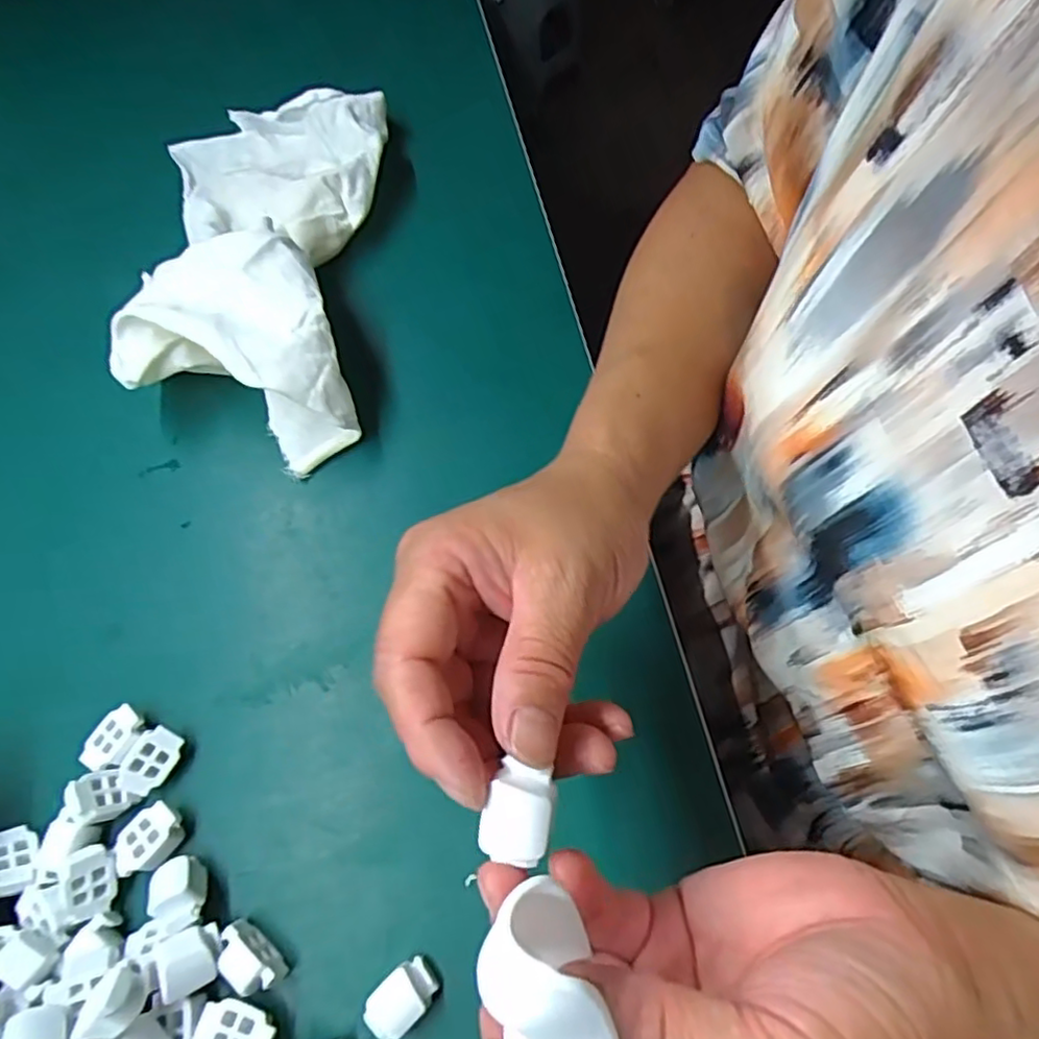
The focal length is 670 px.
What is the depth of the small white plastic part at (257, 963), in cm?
25.6
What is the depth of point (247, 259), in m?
0.354
